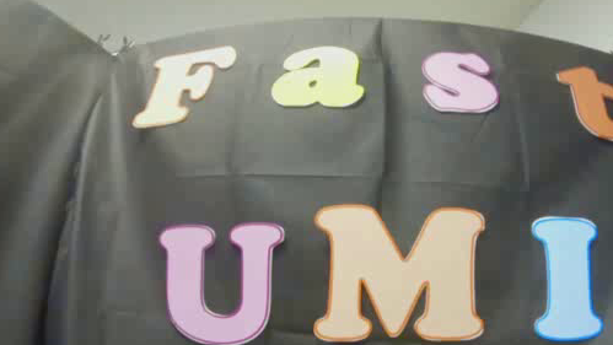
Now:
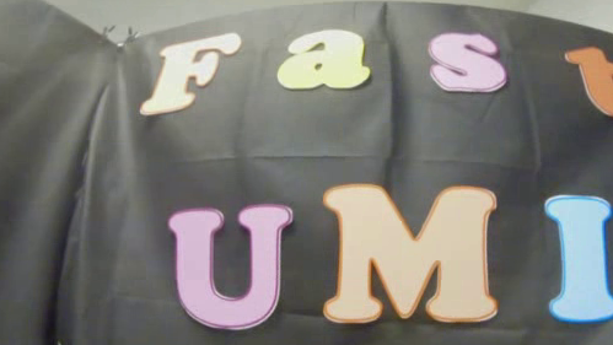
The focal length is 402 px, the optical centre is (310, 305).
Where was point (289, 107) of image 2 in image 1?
[283, 124]
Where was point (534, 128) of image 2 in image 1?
[524, 149]
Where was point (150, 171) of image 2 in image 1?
[142, 185]
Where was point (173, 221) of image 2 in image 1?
[165, 237]
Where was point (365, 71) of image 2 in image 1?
[359, 90]
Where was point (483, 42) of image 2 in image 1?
[476, 61]
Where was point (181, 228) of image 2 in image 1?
[172, 244]
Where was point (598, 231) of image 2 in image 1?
[584, 252]
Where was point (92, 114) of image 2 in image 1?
[85, 125]
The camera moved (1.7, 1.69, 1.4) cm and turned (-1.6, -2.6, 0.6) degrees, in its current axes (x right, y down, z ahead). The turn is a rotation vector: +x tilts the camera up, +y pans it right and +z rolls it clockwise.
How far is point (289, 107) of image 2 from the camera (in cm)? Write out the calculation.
In image 1: (283, 124)
Lens distortion: too large to triangulate
Depth by eye ≈ 77.7 cm
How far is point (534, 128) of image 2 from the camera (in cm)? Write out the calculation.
In image 1: (524, 149)
Lens distortion: too large to triangulate
Depth by eye ≈ 66.4 cm
